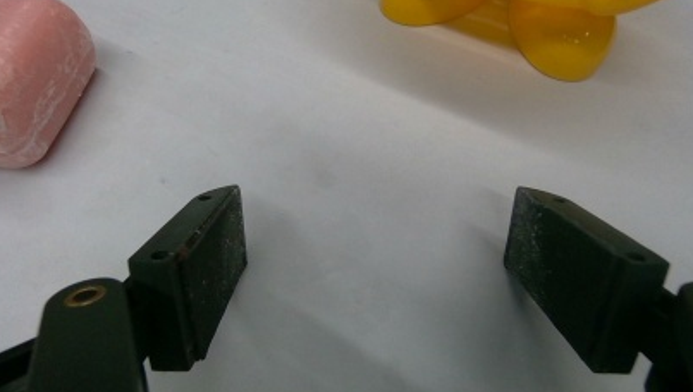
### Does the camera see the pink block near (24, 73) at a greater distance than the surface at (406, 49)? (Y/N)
N

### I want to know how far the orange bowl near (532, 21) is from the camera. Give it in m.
0.136 m

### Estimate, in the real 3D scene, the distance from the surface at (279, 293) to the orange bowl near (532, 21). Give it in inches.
5.1 in

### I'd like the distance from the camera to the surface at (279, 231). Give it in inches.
4.2 in

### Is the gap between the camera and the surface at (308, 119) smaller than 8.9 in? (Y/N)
Y

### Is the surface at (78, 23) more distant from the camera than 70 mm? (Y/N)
Y

